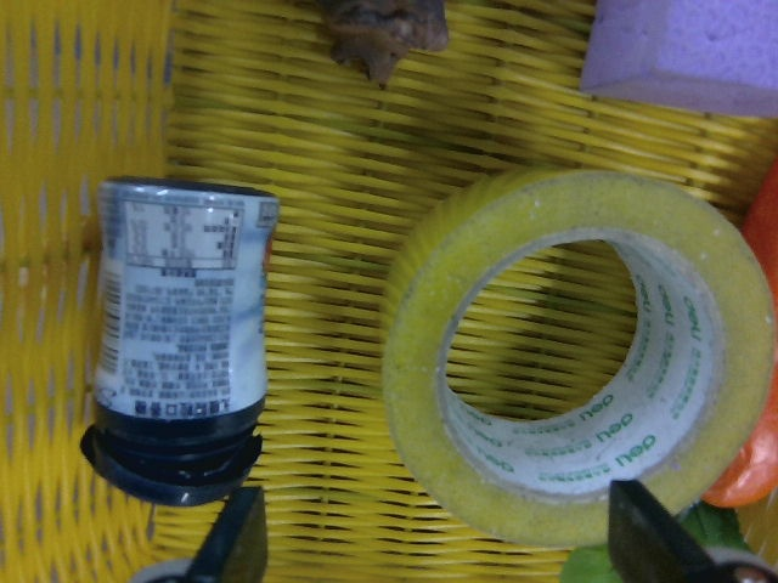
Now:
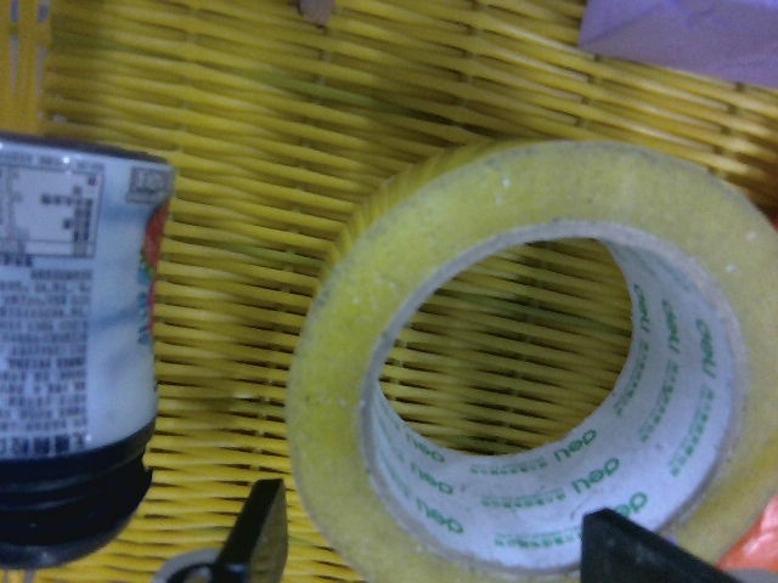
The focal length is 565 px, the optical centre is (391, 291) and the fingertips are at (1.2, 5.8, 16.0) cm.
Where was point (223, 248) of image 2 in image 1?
[305, 258]
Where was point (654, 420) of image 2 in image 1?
[658, 380]
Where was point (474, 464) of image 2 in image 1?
[516, 427]
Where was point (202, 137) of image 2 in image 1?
[289, 173]
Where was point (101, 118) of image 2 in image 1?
[212, 161]
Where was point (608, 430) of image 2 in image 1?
[622, 393]
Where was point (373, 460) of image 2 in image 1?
[446, 413]
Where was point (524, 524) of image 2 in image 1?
[560, 466]
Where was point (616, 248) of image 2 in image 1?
[619, 246]
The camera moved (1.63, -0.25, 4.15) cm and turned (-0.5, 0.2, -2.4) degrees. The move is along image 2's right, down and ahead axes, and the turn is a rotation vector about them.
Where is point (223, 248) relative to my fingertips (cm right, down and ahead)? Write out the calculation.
In image 1: (305, 258)
Lens distortion: small
With the camera's turn undone = (305, 258) rotated by (0.5, -0.2, 2.4) degrees = (304, 249)
Disparity in x = 304 − 223 = 81 px
Pixels from centre = 304 − 391 = -87 px
Depth = (focal length × move right − pixels from centre × move ahead) ÷ disparity = (565 × 1.63 − (-87) × 4.15) ÷ 81 = (920.95 − (-361.05)) ÷ 81 = 1282 ÷ 81 = 15.8 cm
Right of the camera = (x − centre x) × depth ÷ focal length = (223 − 391) × 15.8 ÷ 565 = -4.7 cm
Down from the camera = (y − centre y) × depth ÷ focal length = (248 − 291) × 15.8 ÷ 565 = -1.2 cm
From the fingertips = (right, down, depth) − fingertips = (-4.7, -1.2, 15.8) − (1.2, 5.8, 16.0) = (-5.9, -7.0, -0.2) cm
Between the fingers? no
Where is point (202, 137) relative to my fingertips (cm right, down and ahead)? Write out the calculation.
In image 1: (289, 173)
Lens distortion: small
With the camera's turn undone = (289, 173) rotated by (0.5, -0.2, 2.4) degrees = (292, 164)
Disparity in x = 292 − 202 = 90 px
Pixels from centre = 292 − 391 = -99 px
Depth = (focal length × move right − pixels from centre × move ahead) ÷ disparity = (565 × 1.63 − (-99) × 4.15) ÷ 90 = (920.95 − (-410.85)) ÷ 90 = 1331.8 ÷ 90 = 14.8 cm
Right of the camera = (x − centre x) × depth ÷ focal length = (202 − 391) × 14.8 ÷ 565 = -5.0 cm
Down from the camera = (y − centre y) × depth ÷ focal length = (137 − 291) × 14.8 ÷ 565 = -4.0 cm
From the fingertips = (right, down, depth) − fingertips = (-5.0, -4.0, 14.8) − (1.2, 5.8, 16.0) = (-6.2, -9.8, -1.2) cm
Between the fingers? no
